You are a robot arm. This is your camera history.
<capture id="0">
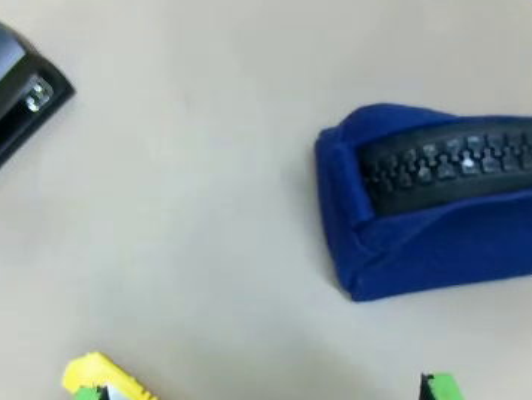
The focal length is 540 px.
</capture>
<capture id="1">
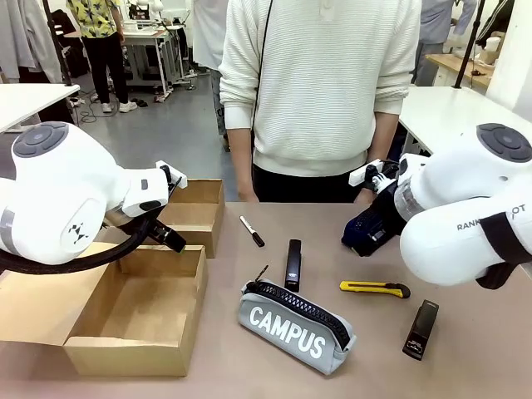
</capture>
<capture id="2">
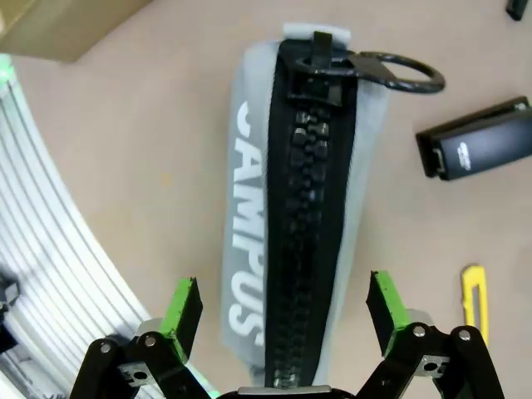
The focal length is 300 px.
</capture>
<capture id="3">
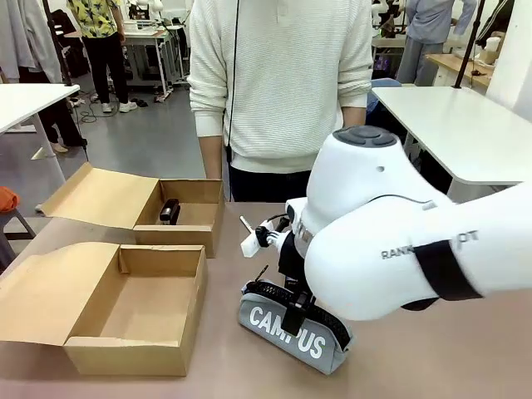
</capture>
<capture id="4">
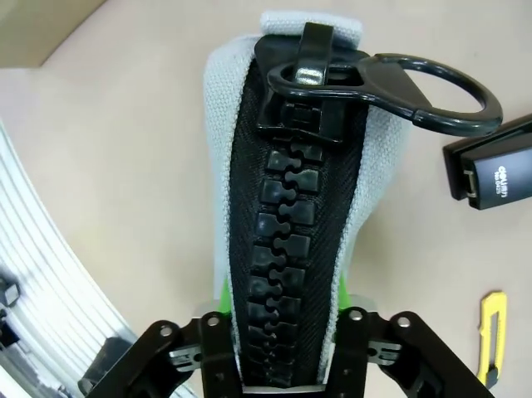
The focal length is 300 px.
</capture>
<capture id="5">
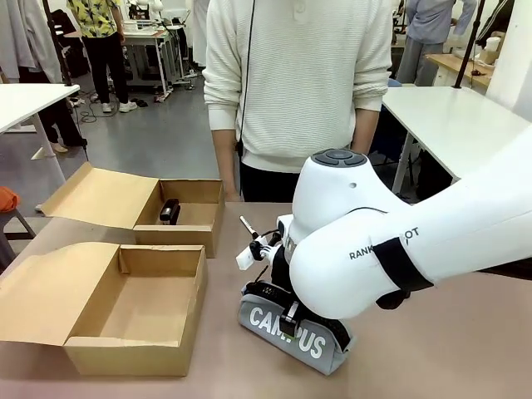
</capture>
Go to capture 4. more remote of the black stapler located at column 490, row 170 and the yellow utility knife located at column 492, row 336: yellow utility knife
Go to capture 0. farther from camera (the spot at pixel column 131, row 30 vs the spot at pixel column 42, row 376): spot at pixel column 131, row 30
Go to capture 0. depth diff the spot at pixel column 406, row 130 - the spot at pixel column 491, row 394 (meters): -0.064
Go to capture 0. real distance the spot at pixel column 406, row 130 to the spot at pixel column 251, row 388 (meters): 0.134
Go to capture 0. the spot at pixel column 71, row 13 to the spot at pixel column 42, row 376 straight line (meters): 0.182
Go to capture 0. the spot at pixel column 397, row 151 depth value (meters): 0.192
